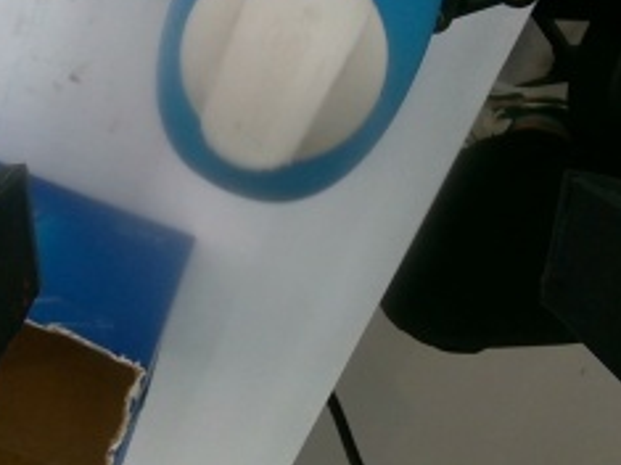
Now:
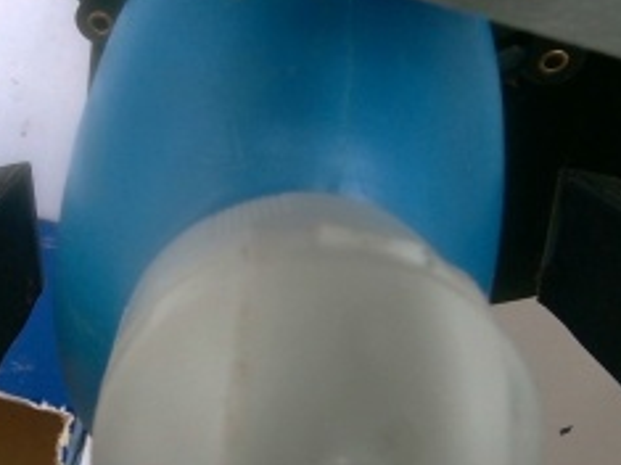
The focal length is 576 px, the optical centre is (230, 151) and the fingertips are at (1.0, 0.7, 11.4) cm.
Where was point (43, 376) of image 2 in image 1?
[121, 336]
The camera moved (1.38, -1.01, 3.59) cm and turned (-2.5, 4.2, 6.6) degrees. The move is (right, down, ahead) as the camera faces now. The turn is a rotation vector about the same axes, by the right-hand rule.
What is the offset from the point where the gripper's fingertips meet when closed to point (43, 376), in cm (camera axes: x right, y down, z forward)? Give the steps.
Same point in image 1: (121, 336)
Lens distortion: small
Corrected for the turn = (121, 336) rotated by (2.5, -4.2, -6.6) degrees = (99, 325)
Parallax in x = 99 - 43 = 56 px
Pixels from centre = 99 - 230 = -131 px
Depth = (focal length * move right - pixels from centre * move ahead) / parallax = (576 * 1.38 - (-131) * 3.59) / 56 = (794.88 - (-470.29)) / 56 = 1265.17 / 56 = 22.6 cm
Right of the camera = (x - centre x) * depth / focal length = (43 - 230) * 22.6 / 576 = -7.3 cm
Down from the camera = (y - centre y) * depth / focal length = (376 - 151) * 22.6 / 576 = 8.8 cm
From the fingertips = (right, down, depth) - fingertips = (-7.3, 8.8, 22.6) - (1.0, 0.7, 11.4) = (-8.3, 8.1, 11.2) cm
Between the fingers? no
